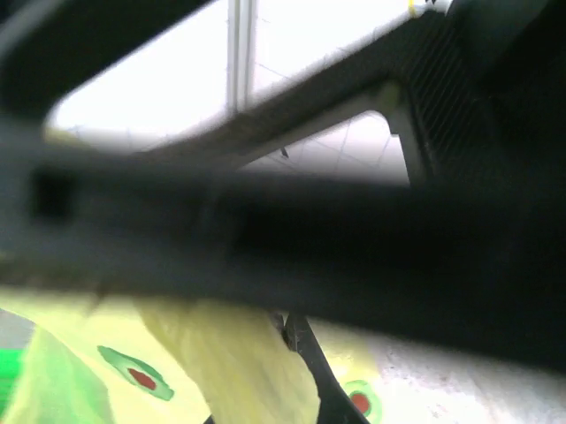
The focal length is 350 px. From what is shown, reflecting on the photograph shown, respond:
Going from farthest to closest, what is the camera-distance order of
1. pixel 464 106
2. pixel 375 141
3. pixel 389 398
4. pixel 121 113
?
pixel 375 141
pixel 121 113
pixel 389 398
pixel 464 106

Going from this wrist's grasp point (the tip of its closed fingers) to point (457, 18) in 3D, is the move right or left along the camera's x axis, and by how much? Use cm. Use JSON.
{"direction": "right", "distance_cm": 3.5}

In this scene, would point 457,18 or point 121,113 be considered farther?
point 121,113

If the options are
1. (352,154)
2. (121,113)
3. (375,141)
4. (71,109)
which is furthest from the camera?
(352,154)

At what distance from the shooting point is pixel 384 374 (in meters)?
0.385

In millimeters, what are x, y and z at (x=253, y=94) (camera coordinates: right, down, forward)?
(-56, -233, 673)

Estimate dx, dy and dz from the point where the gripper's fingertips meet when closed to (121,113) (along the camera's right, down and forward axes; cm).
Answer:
(-23.1, -17.6, 39.7)

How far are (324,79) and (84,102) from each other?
465 mm

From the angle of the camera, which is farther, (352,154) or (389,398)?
(352,154)

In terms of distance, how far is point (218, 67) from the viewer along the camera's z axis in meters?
0.611

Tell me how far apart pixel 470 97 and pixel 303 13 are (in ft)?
1.777

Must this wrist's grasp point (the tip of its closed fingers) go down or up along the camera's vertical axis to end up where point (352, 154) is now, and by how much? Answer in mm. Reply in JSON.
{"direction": "up", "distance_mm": 140}

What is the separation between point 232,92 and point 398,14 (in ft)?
1.067

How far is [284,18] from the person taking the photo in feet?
1.804

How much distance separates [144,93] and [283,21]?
24.8 cm

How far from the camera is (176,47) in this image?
0.515m

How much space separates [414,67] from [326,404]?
0.065 metres

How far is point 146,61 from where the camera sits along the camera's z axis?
48.4 cm

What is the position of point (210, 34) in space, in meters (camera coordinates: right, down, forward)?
(-0.116, -0.290, 0.556)

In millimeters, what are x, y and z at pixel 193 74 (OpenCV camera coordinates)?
(-147, -230, 570)

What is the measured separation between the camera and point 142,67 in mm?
485

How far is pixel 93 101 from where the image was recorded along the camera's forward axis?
0.448m

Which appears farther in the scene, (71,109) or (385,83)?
(71,109)

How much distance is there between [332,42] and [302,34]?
0.184ft

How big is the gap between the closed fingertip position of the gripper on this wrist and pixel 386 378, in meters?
0.343

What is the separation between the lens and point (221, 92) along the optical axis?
64.9cm

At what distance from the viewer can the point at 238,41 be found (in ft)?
1.947
